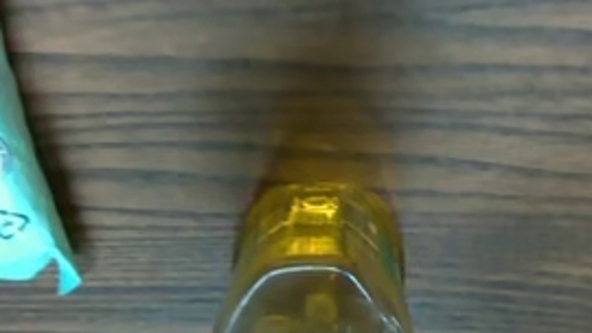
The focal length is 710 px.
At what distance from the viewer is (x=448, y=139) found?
7.36 inches

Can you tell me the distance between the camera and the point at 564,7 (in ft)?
0.584

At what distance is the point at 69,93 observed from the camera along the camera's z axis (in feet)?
0.625

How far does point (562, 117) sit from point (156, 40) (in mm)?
106

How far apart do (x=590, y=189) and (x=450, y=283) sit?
0.148 ft

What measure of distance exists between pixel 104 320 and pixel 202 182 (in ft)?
0.171

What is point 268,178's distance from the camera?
19.2 centimetres

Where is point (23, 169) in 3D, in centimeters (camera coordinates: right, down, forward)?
(-6.6, 0.1, 17.5)

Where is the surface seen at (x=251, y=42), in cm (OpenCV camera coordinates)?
(-1.1, -3.1, 18.5)

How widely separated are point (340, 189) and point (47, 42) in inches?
3.33

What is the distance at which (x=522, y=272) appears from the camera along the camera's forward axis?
19.4 cm

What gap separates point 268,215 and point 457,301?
0.200 ft

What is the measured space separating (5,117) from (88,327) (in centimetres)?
6.8

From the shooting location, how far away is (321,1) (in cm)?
18.1

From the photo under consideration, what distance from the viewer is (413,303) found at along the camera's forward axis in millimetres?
198

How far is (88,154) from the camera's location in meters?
0.194

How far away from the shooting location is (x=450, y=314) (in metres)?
0.198

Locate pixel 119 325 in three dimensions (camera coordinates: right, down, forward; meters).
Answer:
(-0.051, 0.047, 0.205)
